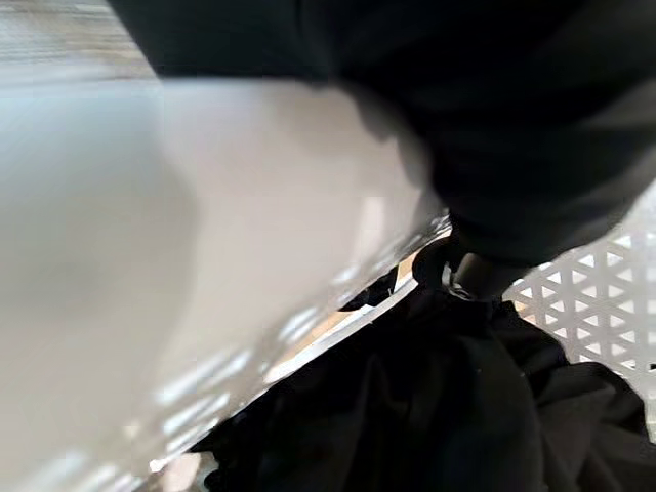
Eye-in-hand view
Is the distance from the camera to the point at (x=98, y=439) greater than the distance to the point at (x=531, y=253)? no
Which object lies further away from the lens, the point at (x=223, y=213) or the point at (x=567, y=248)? the point at (x=567, y=248)
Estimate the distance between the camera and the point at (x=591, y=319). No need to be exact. ~10 in
